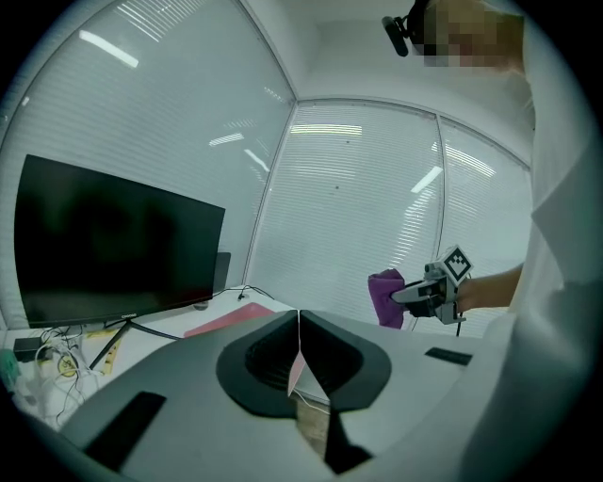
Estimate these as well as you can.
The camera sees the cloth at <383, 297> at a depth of 27.7 centimeters.
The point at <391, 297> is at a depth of 26.7 centimeters.
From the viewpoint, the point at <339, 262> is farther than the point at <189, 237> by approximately 43.1 centimeters.
